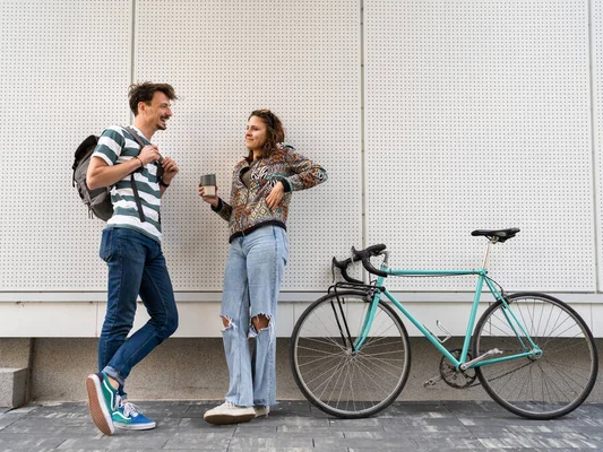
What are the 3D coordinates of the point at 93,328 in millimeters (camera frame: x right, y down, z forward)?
(-1435, 706, 3459)

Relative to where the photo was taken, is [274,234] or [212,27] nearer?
[274,234]

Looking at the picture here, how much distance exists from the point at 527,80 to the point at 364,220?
159cm

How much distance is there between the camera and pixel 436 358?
3.63 m

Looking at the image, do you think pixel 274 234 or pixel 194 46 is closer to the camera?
pixel 274 234

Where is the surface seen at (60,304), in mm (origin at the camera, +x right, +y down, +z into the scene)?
(-1672, 546, 3481)

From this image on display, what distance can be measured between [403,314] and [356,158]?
115 cm

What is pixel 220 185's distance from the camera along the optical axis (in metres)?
3.59

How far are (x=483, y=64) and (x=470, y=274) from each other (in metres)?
1.57

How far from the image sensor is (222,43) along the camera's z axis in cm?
365

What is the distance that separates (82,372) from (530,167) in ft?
11.6

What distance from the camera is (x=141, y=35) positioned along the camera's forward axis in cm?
364

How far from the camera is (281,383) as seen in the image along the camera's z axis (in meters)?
3.59

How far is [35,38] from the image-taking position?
3640 mm

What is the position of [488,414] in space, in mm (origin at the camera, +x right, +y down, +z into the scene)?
(1206, 1217, 3257)

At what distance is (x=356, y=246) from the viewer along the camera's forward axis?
3561mm

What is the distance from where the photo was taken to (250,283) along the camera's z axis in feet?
10.0

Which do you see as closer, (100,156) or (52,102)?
(100,156)

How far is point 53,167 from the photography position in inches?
141

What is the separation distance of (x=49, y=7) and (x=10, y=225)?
63.4 inches

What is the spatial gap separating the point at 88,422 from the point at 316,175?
81.0 inches
